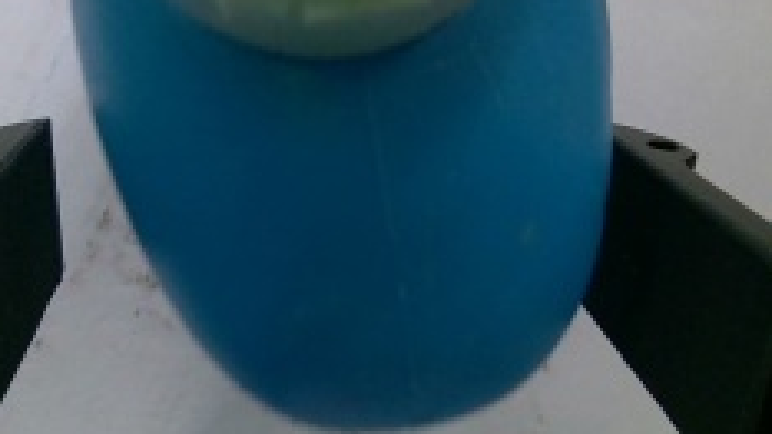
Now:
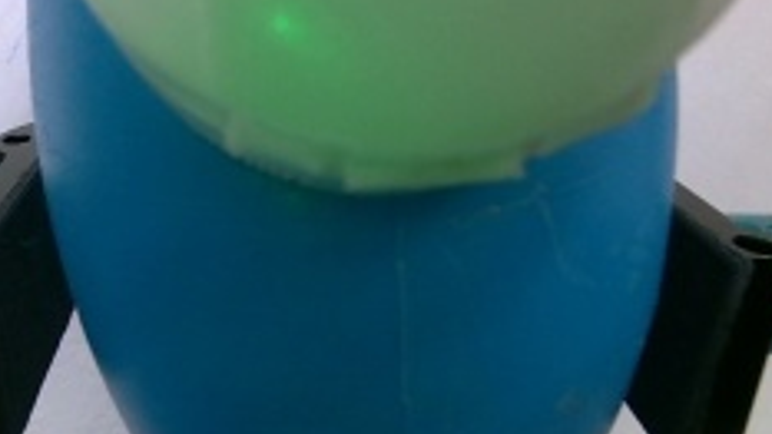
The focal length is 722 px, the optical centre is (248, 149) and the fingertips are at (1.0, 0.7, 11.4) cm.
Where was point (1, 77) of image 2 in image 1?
[43, 94]
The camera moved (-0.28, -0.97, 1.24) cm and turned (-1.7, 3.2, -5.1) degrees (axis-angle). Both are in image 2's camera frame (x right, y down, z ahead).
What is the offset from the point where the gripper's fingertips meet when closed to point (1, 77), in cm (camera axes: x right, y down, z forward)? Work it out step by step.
In image 1: (43, 94)
Lens distortion: small
Without the rotation = (43, 94) rotated by (1.7, -3.2, 5.1) degrees = (5, 51)
Shift in y = 51 − 77 = -26 px
Pixels from centre = 51 − 149 = -98 px
Depth = (focal length × move down − pixels from centre × move ahead) ÷ shift = (722 × (-0.97) − (-98) × 1.24) ÷ (-26) = (-700.34 − (-121.52)) ÷ (-26) = -578.82 ÷ (-26) = 22.3 cm
Right of the camera = (x − centre x) × depth ÷ focal length = (1 − 248) × 22.3 ÷ 722 = -7.6 cm
Down from the camera = (y − centre y) × depth ÷ focal length = (77 − 149) × 22.3 ÷ 722 = -2.2 cm
Offset = (right, down, depth) − fingertips = (-7.6, -2.2, 22.3) − (1.0, 0.7, 11.4) = (-8.6, -2.9, 10.9) cm
Between the fingers? no
